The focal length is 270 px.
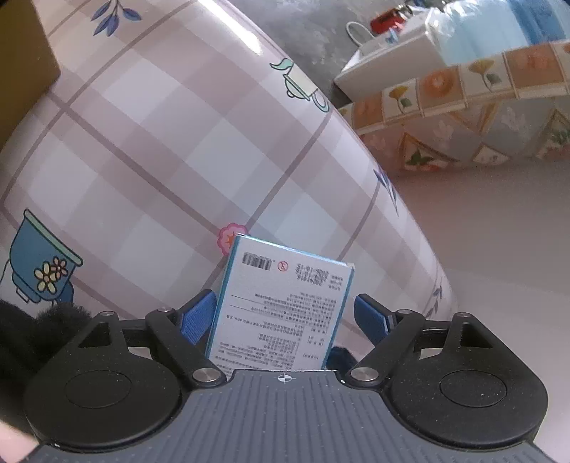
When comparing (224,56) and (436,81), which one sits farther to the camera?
(436,81)

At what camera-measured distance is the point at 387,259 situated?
0.717 ft

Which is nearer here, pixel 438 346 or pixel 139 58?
pixel 438 346

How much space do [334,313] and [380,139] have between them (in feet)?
1.464

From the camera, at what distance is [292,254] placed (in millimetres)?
127

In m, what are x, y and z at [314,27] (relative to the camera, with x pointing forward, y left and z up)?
(0.655, -0.089, 0.658)

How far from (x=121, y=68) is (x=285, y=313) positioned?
0.171 metres

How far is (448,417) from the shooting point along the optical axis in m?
0.039

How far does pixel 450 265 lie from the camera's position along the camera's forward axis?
1.246ft

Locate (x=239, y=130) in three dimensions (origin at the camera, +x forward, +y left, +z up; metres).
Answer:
(0.152, 0.028, 0.063)

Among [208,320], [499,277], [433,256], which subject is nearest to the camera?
[208,320]

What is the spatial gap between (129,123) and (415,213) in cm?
52.2

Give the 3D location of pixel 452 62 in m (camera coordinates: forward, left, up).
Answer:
(0.399, -0.357, 0.372)

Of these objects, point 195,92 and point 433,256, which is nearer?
point 195,92

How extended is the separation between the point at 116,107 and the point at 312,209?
0.142 m

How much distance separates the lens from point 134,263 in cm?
12.9

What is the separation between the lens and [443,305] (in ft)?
0.909

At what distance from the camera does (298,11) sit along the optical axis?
0.625m

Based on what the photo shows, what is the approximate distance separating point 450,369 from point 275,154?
0.488ft

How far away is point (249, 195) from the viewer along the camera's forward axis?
15.9 centimetres

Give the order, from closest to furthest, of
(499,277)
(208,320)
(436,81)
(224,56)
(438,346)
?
(438,346)
(208,320)
(224,56)
(499,277)
(436,81)

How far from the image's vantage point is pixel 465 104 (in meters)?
0.304

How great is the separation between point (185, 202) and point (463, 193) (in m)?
0.494
